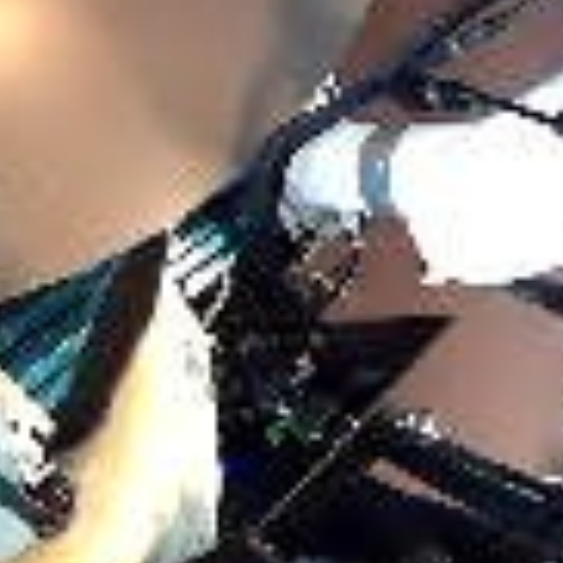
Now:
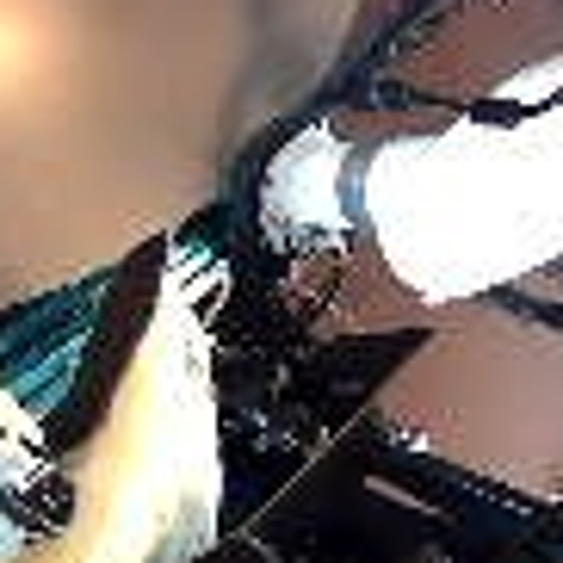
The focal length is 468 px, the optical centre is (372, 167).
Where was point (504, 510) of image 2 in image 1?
[512, 494]
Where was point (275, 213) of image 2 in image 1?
[294, 200]
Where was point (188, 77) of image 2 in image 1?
[203, 59]
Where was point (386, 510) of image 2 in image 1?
[389, 501]
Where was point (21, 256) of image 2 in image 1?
[21, 250]
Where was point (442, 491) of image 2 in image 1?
[450, 476]
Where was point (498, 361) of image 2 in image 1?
[497, 344]
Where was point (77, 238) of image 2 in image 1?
[79, 231]
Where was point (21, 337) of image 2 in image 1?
[25, 330]
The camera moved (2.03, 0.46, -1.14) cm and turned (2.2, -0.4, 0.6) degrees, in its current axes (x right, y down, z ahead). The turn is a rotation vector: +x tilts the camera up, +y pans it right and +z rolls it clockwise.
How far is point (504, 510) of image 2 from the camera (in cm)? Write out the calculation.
Match in image 1: (512, 494)
Lens distortion: too large to triangulate
Depth ~ 55.6 cm
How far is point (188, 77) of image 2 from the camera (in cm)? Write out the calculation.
Match in image 1: (203, 59)
Lens distortion: too large to triangulate
Depth ~ 38.1 cm
